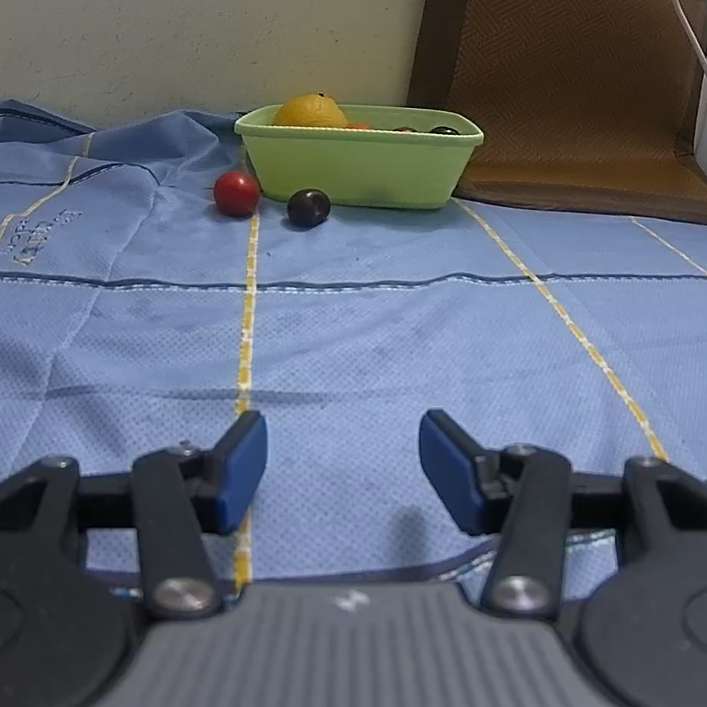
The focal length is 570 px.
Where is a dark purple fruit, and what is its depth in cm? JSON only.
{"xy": [309, 205], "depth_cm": 33.8}
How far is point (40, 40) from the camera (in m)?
0.421
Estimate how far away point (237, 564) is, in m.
0.139
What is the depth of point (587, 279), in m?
0.321
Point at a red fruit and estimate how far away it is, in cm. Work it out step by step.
Position in the image: (237, 194)
Endpoints: (213, 185), (257, 202)
Span in the image = √((257 − 213)² + (202 − 185)²) = 47 px
Real span ≈ 2.9 cm
Distance = focal length × real span / span in the image = 570 × 2.9 / 47 = 35.2 cm
